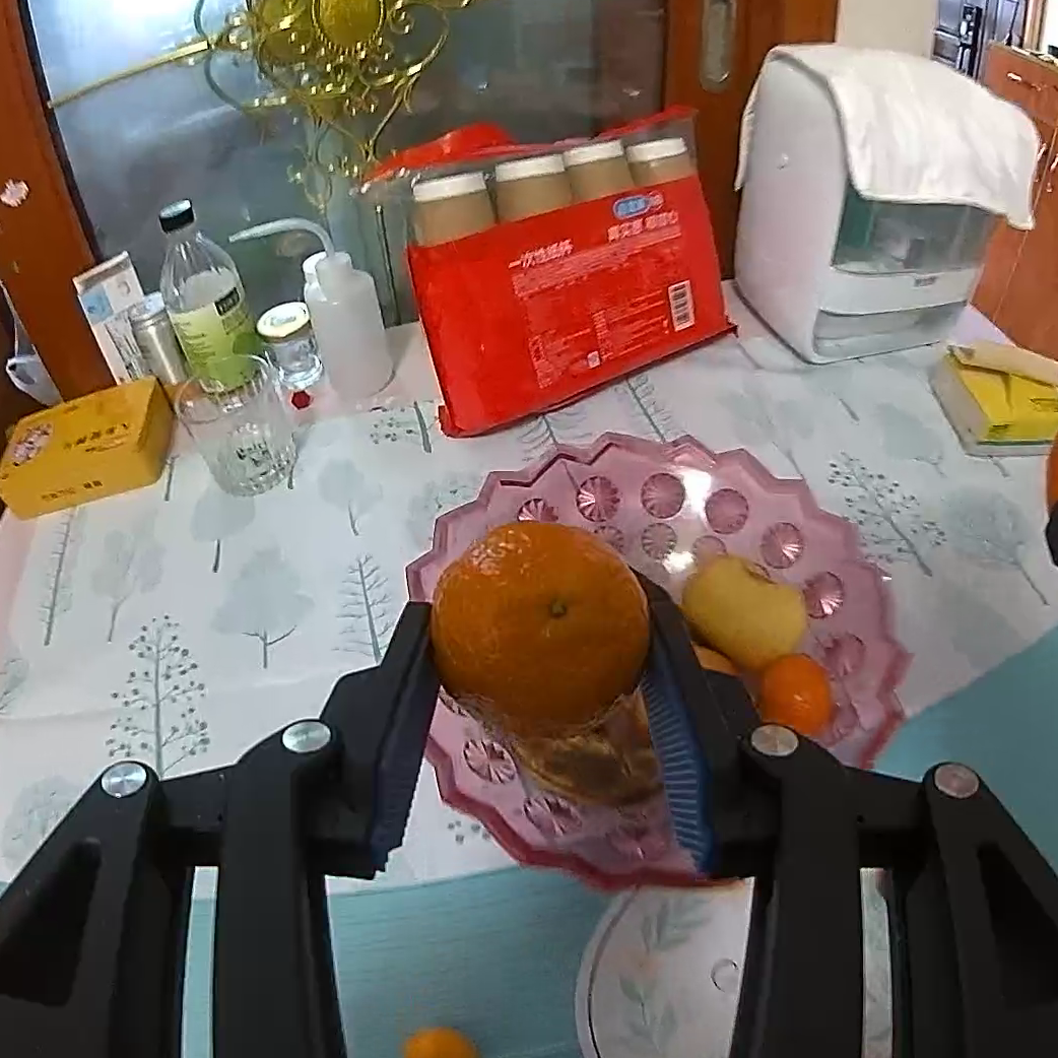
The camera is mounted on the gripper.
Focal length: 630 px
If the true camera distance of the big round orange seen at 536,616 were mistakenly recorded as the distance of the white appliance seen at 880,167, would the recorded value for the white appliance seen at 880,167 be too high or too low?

too low

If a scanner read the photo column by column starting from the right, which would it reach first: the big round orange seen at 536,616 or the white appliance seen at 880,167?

the white appliance

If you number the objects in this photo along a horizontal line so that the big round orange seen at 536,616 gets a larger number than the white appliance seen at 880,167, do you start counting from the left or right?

right

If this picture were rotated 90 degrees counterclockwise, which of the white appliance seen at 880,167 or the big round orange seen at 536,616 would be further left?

the white appliance

